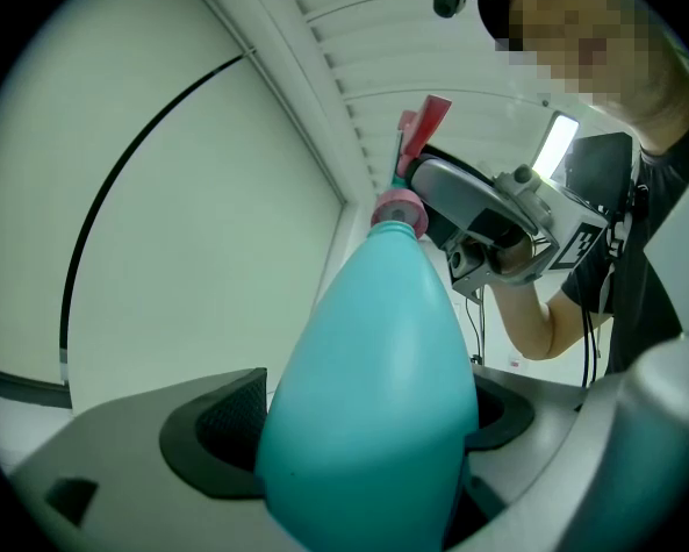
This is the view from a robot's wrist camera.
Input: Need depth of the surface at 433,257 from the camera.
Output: About 2.62 m from the camera.
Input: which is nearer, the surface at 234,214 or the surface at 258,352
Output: That's the surface at 234,214.
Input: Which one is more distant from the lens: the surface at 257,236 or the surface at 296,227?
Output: The surface at 296,227 is farther.
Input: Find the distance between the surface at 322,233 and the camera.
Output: That's 1.88 m.
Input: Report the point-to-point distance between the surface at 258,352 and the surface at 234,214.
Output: Roughly 1.03 m.
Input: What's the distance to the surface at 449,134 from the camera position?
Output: 1.22 m.
